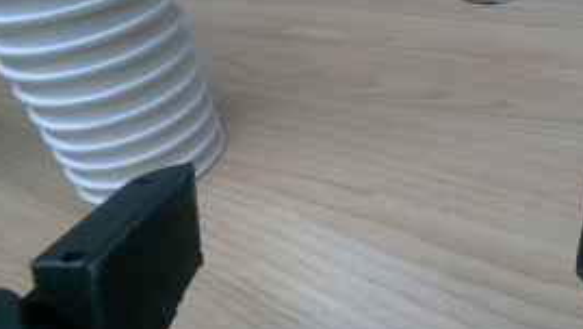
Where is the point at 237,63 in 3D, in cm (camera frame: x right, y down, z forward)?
(-4.0, -7.7, 36.7)

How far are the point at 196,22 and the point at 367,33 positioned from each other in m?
0.176

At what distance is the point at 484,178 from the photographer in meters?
0.214

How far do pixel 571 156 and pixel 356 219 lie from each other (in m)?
0.108

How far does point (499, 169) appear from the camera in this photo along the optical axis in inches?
8.51

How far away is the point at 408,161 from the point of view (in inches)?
9.27

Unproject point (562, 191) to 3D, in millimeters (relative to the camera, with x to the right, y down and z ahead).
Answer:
(120, 12, 197)

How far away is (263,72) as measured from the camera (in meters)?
0.347

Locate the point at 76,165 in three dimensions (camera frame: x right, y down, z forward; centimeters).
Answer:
(-10.3, 0.1, 24.0)

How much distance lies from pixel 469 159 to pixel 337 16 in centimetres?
22.6

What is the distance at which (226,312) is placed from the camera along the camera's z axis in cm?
18.7

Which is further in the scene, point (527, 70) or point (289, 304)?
point (527, 70)

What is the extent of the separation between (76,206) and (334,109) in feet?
0.500

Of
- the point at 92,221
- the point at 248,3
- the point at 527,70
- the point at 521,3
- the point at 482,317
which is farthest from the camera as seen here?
the point at 248,3

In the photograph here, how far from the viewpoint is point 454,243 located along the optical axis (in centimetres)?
18.9

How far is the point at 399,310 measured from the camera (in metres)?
0.170

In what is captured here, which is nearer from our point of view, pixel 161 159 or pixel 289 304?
pixel 289 304

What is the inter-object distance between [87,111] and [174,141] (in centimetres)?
4.1

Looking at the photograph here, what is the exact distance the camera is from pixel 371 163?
239 millimetres

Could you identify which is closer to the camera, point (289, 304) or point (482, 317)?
point (482, 317)

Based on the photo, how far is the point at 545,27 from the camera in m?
0.323

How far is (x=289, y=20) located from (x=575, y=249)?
314 mm

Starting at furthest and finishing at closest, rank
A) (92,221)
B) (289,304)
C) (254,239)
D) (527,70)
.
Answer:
(527,70) > (254,239) > (289,304) > (92,221)
